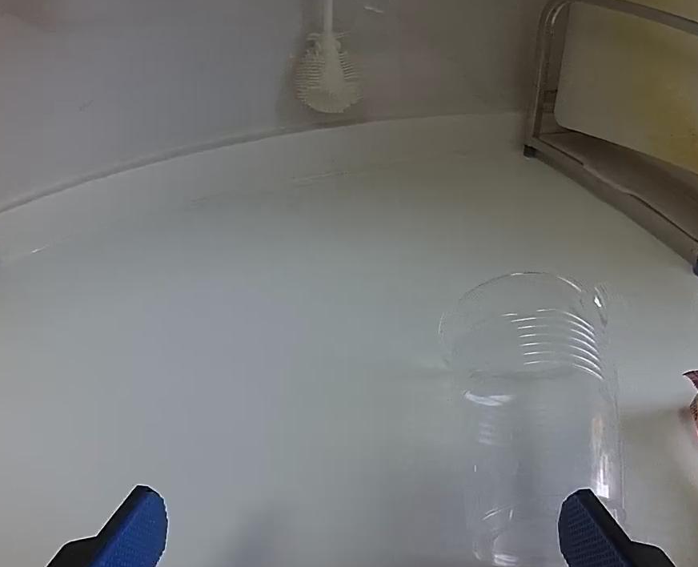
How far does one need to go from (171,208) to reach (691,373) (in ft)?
1.15

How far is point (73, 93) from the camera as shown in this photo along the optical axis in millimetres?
287

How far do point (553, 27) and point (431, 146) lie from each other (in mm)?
160

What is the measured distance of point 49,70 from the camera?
271 mm

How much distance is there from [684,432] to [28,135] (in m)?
0.43

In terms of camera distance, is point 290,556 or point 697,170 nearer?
point 290,556

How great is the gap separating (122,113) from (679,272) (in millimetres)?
405

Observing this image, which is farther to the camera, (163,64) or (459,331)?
(163,64)

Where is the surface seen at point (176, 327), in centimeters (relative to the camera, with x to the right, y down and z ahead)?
(-9.1, 2.2, 24.7)

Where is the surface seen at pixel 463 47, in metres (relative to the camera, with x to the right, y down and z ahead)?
(0.093, -0.202, 0.375)

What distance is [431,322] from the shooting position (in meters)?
0.25

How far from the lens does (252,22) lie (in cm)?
31.2

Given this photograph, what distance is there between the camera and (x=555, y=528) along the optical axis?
0.15 meters

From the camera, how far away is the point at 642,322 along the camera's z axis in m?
0.24

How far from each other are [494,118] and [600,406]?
0.31m

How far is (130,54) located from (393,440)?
299mm

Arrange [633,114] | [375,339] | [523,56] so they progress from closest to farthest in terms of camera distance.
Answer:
[375,339], [633,114], [523,56]

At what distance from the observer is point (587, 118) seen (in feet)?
1.20

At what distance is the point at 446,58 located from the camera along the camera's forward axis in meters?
0.38

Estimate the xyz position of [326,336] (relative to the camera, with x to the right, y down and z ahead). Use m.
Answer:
(-0.011, 0.026, 0.239)

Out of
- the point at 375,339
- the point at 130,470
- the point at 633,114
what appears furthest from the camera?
the point at 633,114

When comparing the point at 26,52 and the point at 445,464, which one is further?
the point at 26,52

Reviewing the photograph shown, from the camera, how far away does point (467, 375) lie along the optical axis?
21.5 centimetres
